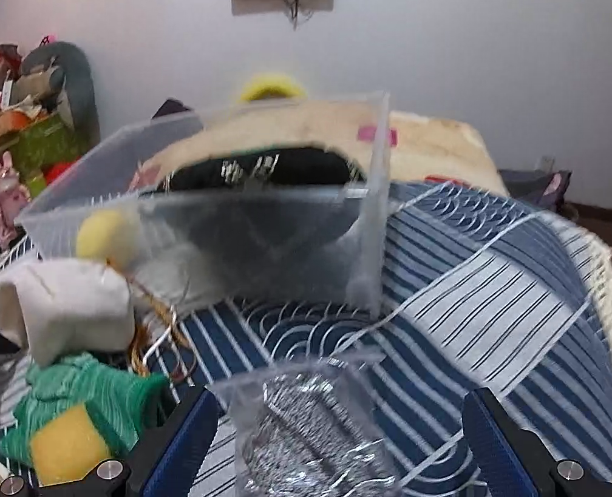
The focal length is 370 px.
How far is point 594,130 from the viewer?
1.340 m

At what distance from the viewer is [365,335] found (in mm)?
186

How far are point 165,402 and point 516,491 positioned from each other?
0.524 feet

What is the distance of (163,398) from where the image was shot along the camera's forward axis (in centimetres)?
16.7

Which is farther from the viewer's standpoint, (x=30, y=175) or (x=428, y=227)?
(x=30, y=175)

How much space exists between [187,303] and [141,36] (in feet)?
5.552

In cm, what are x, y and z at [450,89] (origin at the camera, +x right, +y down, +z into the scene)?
(58.6, -68.9, 140.2)

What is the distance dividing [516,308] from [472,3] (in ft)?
5.027

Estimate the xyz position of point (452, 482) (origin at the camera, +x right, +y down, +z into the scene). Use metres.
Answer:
(0.058, 0.093, 0.121)

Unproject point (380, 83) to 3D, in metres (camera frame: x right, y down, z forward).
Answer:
(0.292, -0.695, 1.438)

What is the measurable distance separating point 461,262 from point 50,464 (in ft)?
0.738

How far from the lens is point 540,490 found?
0.054 meters

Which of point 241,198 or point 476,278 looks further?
point 476,278

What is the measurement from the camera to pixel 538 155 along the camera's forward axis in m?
1.481

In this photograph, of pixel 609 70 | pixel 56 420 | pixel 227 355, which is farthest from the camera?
pixel 609 70

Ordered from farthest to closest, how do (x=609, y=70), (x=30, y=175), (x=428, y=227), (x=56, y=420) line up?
(x=609, y=70)
(x=30, y=175)
(x=428, y=227)
(x=56, y=420)

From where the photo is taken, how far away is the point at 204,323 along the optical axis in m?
0.207

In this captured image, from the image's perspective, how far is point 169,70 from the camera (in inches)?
58.38

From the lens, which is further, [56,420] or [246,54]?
[246,54]

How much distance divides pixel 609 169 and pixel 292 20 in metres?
1.656

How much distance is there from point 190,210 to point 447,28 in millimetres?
1519

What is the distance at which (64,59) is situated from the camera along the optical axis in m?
1.338

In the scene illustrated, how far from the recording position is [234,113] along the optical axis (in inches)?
12.09
